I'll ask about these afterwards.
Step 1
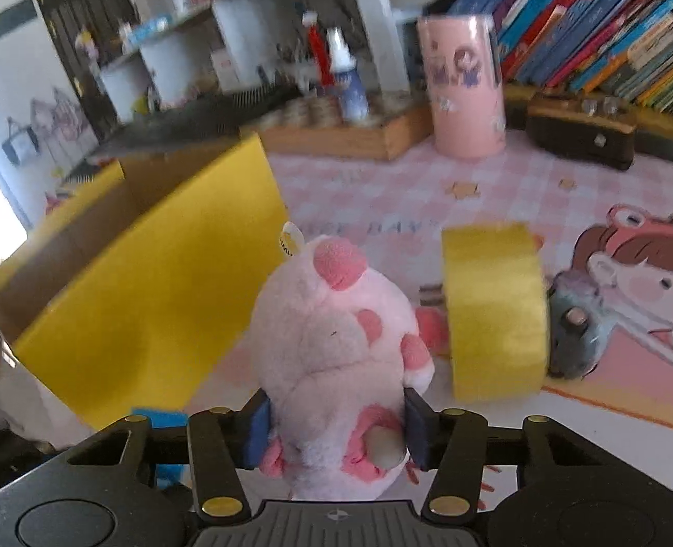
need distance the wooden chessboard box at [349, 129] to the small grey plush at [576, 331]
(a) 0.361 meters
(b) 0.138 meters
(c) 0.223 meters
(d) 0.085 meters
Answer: (a)
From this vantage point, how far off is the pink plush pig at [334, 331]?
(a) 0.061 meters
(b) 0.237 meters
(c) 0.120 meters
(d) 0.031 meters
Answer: (c)
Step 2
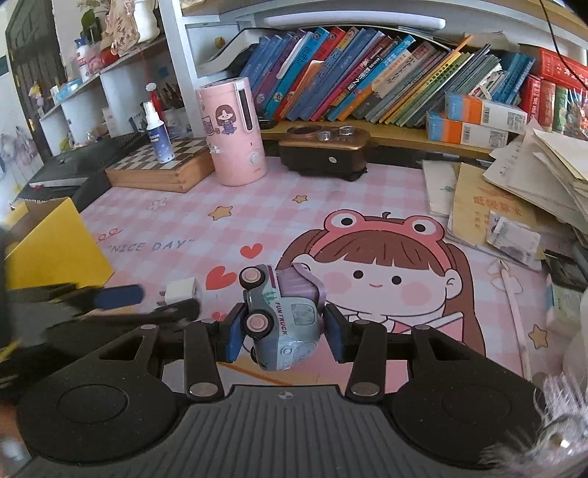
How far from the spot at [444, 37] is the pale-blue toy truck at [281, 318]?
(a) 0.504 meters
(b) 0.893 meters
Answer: (a)
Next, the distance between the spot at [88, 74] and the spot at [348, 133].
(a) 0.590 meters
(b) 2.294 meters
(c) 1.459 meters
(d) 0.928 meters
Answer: (d)
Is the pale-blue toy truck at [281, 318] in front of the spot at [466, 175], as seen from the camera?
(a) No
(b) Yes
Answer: (b)
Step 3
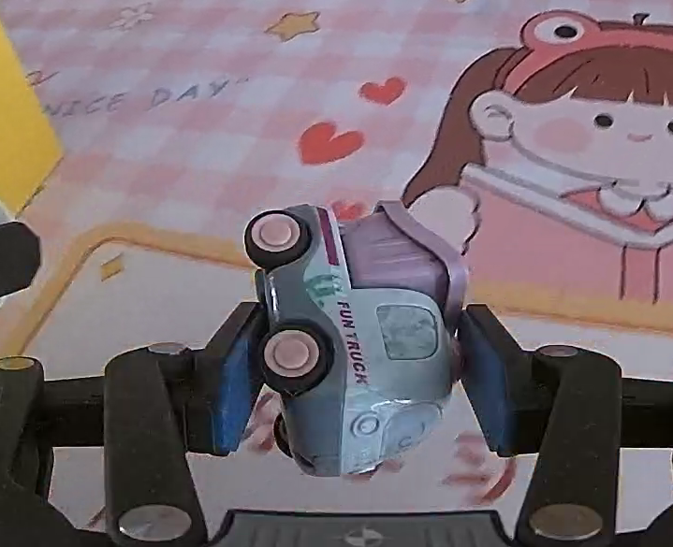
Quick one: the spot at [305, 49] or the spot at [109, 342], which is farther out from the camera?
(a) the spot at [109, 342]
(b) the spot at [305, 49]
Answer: (b)
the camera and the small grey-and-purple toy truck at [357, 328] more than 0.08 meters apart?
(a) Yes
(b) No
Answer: (a)
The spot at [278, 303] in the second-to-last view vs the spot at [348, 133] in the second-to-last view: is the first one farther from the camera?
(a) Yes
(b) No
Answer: (b)
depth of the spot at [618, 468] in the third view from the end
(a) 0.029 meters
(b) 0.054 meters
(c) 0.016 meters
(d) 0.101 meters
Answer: (b)
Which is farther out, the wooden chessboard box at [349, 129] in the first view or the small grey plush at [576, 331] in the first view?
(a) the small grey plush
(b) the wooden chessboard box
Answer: (b)
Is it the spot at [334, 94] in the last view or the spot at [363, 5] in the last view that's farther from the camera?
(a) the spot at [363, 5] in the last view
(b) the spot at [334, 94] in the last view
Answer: (a)
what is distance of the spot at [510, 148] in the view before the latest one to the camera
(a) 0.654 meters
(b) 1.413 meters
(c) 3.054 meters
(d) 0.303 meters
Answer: (d)
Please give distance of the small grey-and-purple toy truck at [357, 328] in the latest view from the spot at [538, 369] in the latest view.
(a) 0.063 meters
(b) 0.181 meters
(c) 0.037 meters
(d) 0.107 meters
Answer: (c)
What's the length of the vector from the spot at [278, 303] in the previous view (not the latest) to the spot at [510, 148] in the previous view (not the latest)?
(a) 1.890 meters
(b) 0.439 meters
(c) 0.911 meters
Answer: (b)
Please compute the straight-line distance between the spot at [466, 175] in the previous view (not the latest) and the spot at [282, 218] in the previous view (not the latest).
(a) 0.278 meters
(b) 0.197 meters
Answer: (a)
